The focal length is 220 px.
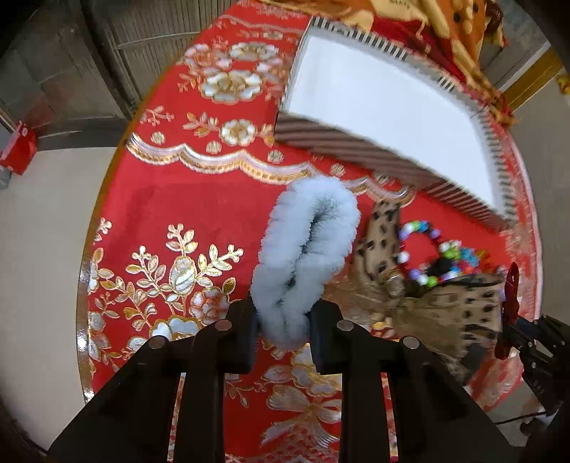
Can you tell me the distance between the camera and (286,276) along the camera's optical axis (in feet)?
0.334

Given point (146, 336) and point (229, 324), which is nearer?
point (229, 324)

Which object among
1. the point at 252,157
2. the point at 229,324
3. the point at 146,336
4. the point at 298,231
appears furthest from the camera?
the point at 252,157

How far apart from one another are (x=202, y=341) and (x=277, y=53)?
29.3 cm

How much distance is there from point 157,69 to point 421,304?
114.3cm

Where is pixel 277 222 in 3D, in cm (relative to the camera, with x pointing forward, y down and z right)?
(10.5, -0.5, -0.2)

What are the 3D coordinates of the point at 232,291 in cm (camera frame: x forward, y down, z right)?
(14.1, 4.0, -3.4)

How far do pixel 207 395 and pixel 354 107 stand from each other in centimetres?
24.6

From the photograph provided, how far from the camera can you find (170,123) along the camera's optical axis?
15.5cm

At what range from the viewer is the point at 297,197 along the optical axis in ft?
0.331

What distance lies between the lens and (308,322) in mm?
98

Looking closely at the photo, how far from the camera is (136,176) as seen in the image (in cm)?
13.9

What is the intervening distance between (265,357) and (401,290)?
3.95 inches

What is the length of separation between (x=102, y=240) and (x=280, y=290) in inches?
5.31

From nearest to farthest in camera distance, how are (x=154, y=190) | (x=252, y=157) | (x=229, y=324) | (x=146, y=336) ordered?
(x=229, y=324) → (x=146, y=336) → (x=154, y=190) → (x=252, y=157)

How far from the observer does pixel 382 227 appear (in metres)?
0.140

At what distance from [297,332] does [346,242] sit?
5.0 cm

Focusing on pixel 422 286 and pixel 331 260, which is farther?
pixel 422 286

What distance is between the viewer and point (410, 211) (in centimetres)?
17.6

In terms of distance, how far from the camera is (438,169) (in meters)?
0.194

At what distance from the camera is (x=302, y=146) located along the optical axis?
0.167m

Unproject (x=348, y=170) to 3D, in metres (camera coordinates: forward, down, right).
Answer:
(0.174, -0.053, 0.056)

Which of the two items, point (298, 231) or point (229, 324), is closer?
point (229, 324)
